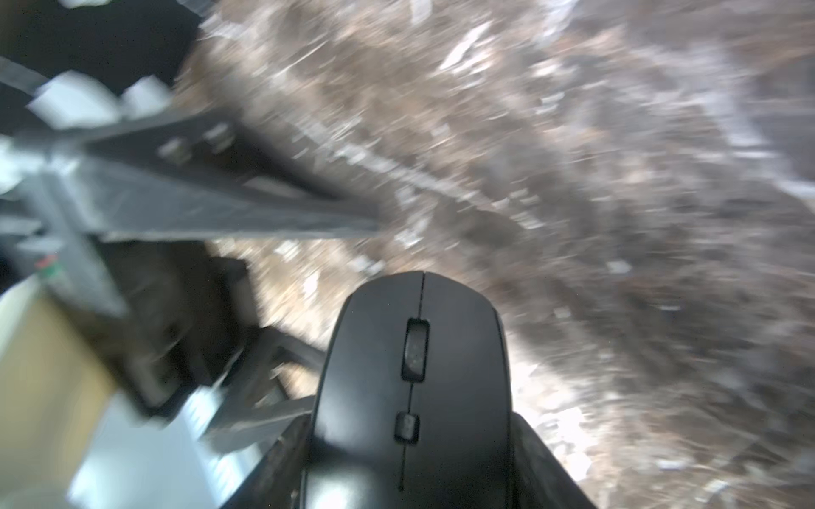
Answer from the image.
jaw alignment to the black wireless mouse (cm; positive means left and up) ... [-0.3, 1.4]
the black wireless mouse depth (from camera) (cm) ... 8.5
